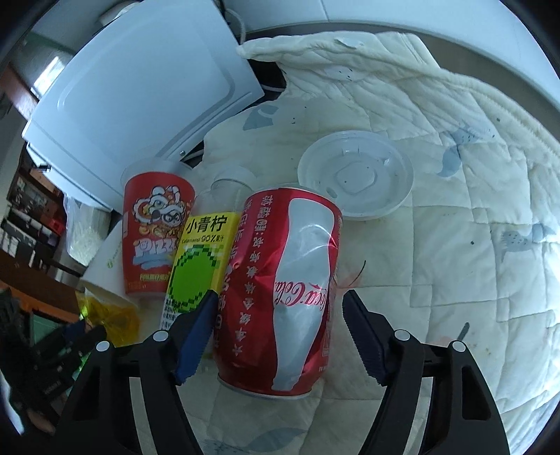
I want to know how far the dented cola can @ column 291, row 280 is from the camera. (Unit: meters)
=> Close to 0.096 meters.
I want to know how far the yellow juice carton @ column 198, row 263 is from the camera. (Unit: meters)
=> Close to 0.138 meters.
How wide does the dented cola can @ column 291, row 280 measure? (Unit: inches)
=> The dented cola can @ column 291, row 280: about 2.1 inches.
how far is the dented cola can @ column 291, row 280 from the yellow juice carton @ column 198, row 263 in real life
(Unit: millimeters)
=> Straight line: 73 millimeters.
